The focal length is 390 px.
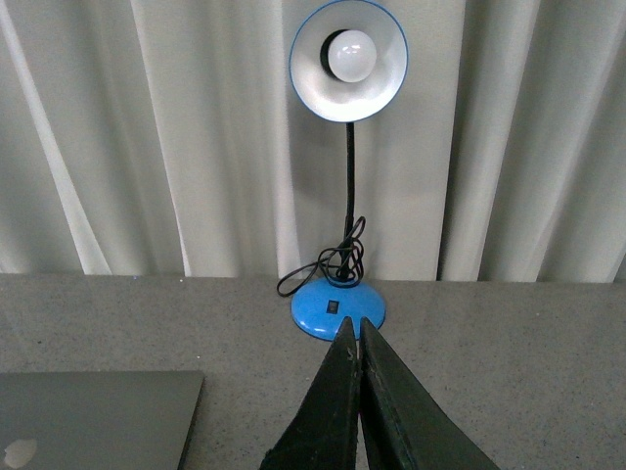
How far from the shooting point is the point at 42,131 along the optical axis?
0.527m

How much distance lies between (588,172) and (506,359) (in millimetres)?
310

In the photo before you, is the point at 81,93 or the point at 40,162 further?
the point at 40,162

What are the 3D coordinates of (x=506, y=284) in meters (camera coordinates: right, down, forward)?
(0.320, 0.074, 0.643)

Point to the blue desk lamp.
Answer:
(340, 308)

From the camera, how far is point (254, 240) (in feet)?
2.162

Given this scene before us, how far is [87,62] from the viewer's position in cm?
50.6

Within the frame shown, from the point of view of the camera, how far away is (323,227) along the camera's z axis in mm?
629

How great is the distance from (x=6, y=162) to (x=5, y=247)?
0.152 m

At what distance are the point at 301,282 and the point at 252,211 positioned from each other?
14.0cm

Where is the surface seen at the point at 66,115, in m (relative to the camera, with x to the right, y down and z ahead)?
(-0.332, -0.167, 0.517)

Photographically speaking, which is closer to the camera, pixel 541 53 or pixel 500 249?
pixel 541 53

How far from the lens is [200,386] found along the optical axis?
1.465 ft

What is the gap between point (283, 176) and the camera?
555 mm

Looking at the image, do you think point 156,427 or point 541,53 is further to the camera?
point 541,53

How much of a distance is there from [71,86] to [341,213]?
411 mm

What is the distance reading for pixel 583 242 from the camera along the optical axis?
2.058 ft

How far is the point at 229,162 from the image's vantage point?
578 millimetres
